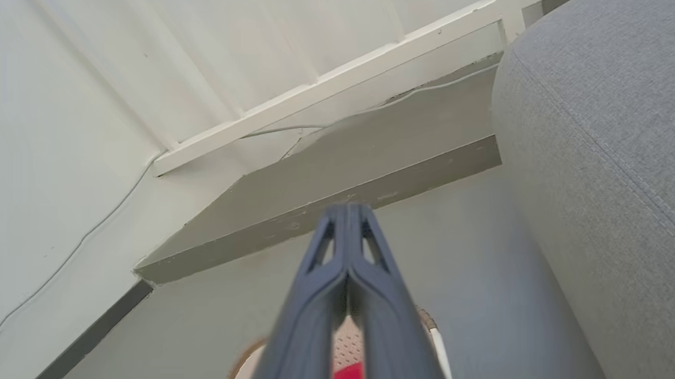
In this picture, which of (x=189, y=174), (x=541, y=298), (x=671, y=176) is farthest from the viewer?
(x=189, y=174)

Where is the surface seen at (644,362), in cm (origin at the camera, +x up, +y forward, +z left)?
(-9.8, 21.7, -17.5)

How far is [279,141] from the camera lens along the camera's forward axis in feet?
3.510

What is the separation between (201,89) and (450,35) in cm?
58.9

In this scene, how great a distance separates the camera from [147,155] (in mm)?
908

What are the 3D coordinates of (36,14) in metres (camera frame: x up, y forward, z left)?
(0.343, 0.731, 0.587)

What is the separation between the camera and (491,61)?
876mm

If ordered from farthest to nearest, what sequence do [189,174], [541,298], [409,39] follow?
[189,174], [409,39], [541,298]

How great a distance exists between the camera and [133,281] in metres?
0.954

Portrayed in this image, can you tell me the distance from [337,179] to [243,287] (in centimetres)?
30.2

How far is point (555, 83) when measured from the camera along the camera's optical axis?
1.073 feet

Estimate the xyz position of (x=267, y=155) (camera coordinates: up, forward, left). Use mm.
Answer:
(95, 1073, 191)

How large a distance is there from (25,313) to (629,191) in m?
1.074

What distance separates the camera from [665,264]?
19.9cm

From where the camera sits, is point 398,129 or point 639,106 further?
point 398,129

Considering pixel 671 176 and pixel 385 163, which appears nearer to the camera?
pixel 671 176

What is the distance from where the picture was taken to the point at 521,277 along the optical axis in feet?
1.795

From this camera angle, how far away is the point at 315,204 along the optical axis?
0.803m

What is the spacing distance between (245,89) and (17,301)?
2.318 feet

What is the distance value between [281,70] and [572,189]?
0.848 meters

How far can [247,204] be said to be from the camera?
933 millimetres

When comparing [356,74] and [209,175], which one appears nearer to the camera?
[356,74]

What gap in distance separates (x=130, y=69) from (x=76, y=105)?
13.5 cm
